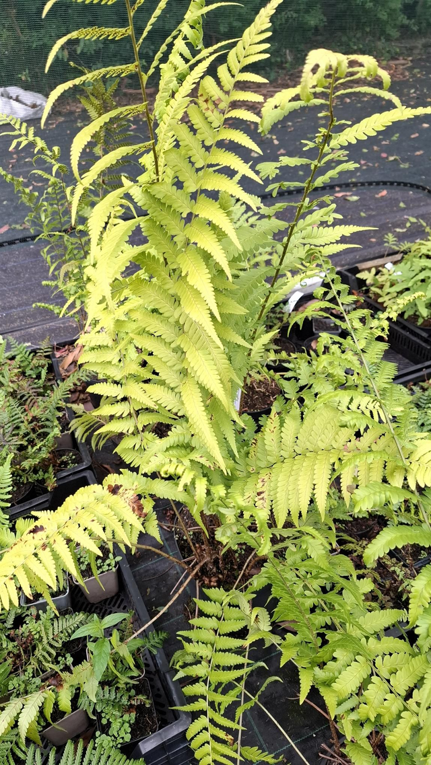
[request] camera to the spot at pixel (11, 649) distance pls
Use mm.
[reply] 1038
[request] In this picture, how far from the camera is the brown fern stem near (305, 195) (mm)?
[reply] 961
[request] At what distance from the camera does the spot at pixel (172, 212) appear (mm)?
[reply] 849
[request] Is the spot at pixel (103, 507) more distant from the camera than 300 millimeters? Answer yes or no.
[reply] yes
